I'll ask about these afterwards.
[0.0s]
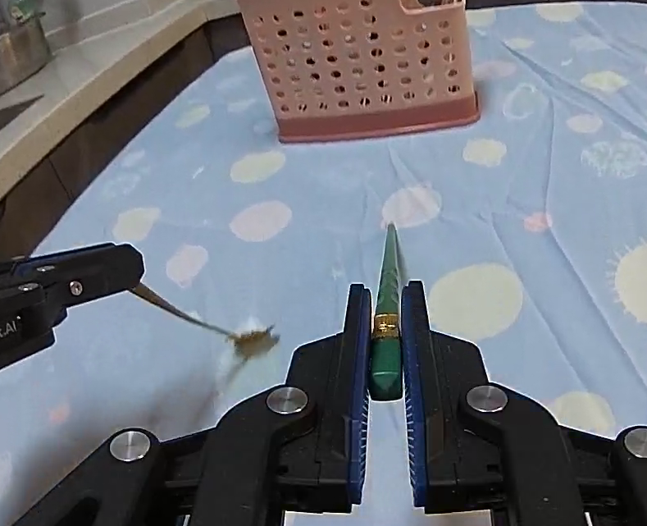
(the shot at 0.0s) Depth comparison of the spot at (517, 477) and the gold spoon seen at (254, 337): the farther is the gold spoon seen at (254, 337).
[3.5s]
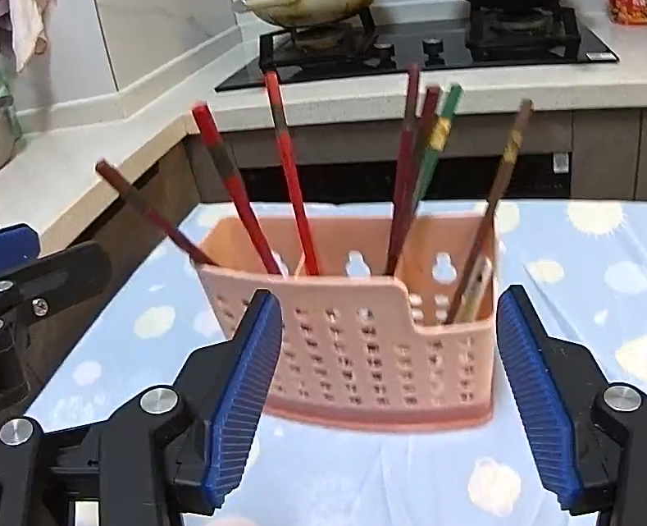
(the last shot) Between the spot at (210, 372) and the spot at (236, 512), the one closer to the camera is the spot at (210, 372).
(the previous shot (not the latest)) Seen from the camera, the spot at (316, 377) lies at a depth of 8.8 centimeters.
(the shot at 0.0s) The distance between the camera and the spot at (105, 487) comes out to 6.1 centimeters.
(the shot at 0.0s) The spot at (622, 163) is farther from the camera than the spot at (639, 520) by 25.7 centimeters.
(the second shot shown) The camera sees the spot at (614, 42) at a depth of 81.6 centimeters.
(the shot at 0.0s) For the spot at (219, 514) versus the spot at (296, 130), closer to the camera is the spot at (219, 514).
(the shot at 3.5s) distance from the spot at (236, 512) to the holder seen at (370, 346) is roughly 15.2 centimeters
